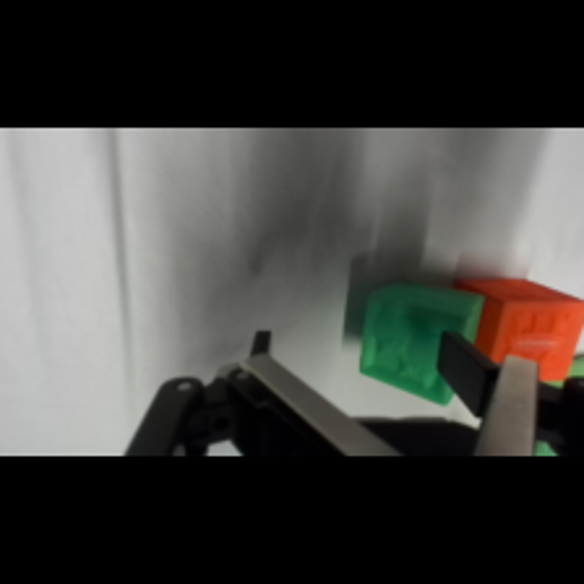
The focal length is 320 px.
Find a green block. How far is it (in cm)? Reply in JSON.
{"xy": [405, 324], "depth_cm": 18.1}
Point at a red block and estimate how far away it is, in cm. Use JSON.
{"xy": [525, 319], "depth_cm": 17.3}
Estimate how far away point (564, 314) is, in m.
0.174
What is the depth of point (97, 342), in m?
0.218
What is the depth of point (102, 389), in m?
0.229
